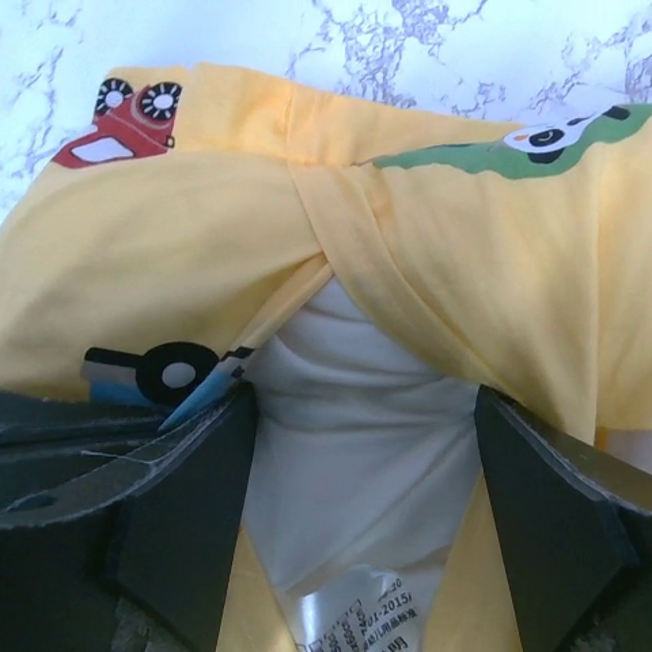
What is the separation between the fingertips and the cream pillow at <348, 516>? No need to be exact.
3cm
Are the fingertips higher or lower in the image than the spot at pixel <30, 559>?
higher
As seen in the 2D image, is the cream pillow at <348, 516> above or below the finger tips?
below
